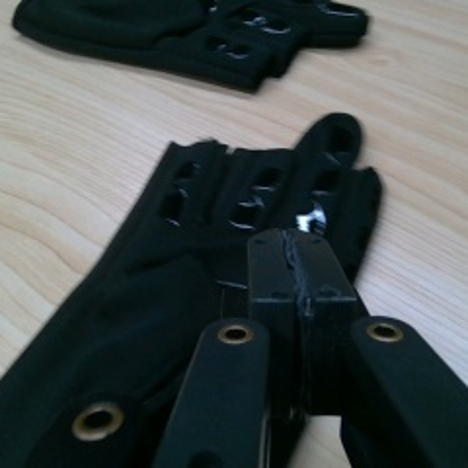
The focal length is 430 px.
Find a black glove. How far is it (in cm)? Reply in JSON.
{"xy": [229, 43], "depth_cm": 23.3}
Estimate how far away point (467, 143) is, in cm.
19.9
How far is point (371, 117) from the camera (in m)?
0.21
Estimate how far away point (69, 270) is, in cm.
17.7
